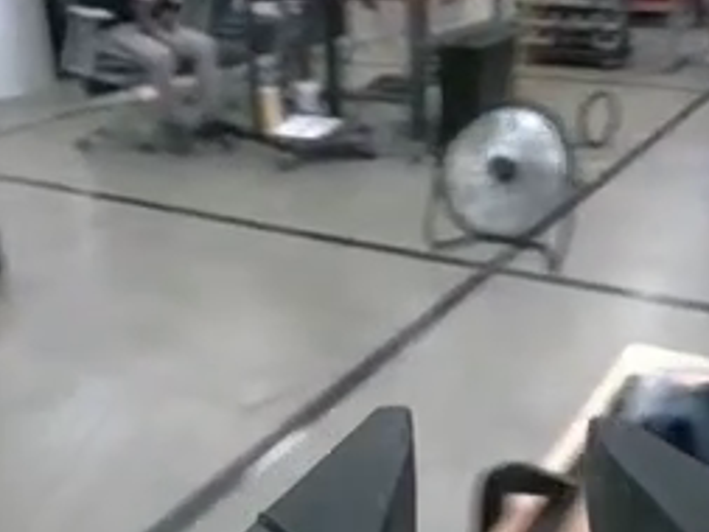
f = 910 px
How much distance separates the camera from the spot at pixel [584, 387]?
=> Roughly 2.55 m.
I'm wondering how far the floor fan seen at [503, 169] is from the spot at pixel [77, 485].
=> Estimated: 1.88 m.
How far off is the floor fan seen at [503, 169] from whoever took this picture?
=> Approximately 3.37 m.
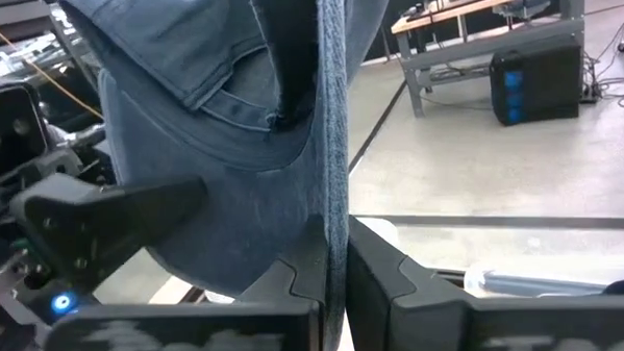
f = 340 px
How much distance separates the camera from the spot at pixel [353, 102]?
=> Roughly 4.08 m.
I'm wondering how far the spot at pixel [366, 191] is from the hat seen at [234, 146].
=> Estimated: 2.27 m.
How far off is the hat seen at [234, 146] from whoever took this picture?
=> Approximately 0.18 m.
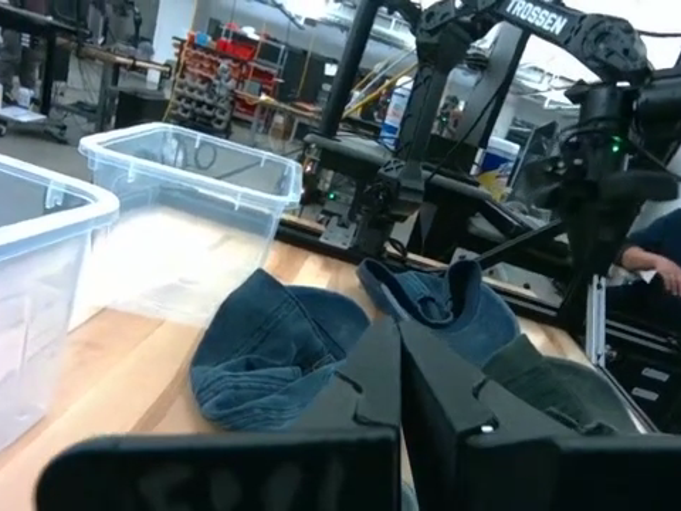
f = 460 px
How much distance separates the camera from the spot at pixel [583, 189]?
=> Roughly 0.54 m.
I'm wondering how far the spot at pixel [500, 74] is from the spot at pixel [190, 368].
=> Estimated: 0.95 m.
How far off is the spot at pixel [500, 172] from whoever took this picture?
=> Approximately 1.24 m.
